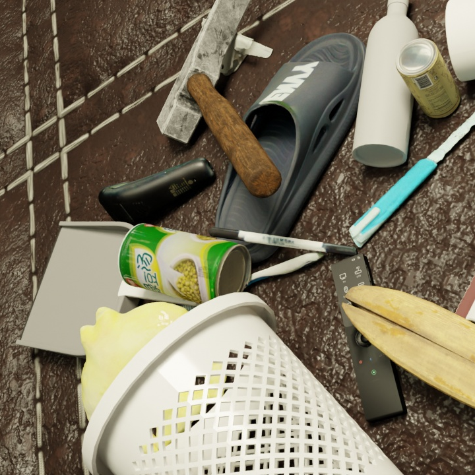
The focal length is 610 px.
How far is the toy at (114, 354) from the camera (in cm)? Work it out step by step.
Edges: (184, 308), (87, 418)
Real size across the view ≈ 14.9 cm
Size in pixels = √((184 − 87)² + (418 − 308)²) = 147 px
Distance from the camera = focal length × real size ÷ size in pixels = 610 × 14.9 ÷ 147 = 61.8 cm
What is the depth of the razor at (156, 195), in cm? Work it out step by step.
Edges: (106, 211), (216, 176)
Real size across the view ≈ 13.8 cm
Size in pixels = √((216 − 106)² + (211 − 176)²) = 115 px
Distance from the camera = focal length × real size ÷ size in pixels = 610 × 13.8 ÷ 115 = 73.2 cm
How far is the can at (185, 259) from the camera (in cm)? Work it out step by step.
Edges: (118, 252), (250, 278)
Real size across the view ≈ 13.5 cm
Size in pixels = √((250 − 118)² + (278 − 252)²) = 135 px
Distance from the camera = focal length × real size ÷ size in pixels = 610 × 13.5 ÷ 135 = 61.0 cm
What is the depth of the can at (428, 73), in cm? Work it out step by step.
Edges: (408, 42), (448, 115)
Real size across the view ≈ 7.6 cm
Size in pixels = √((448 − 408)² + (115 − 42)²) = 83 px
Distance from the camera = focal length × real size ÷ size in pixels = 610 × 7.6 ÷ 83 = 55.9 cm
